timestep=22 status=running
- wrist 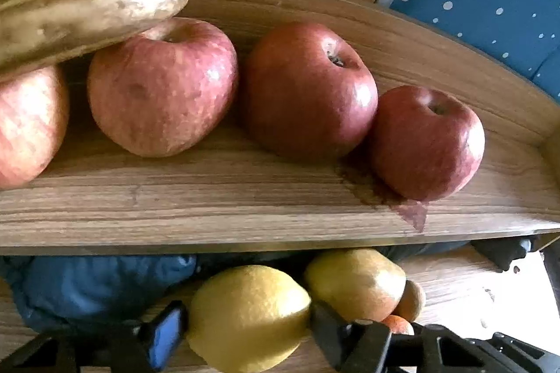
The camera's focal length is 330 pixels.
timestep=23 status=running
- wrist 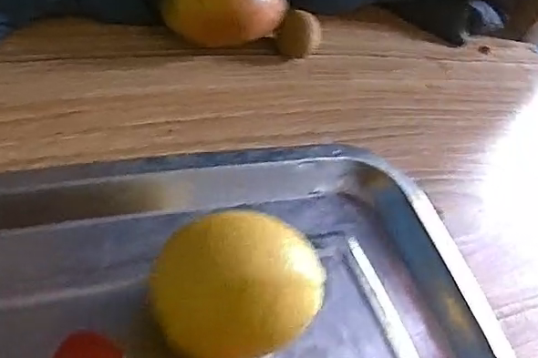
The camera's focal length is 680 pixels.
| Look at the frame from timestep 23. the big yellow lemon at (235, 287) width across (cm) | 6 |
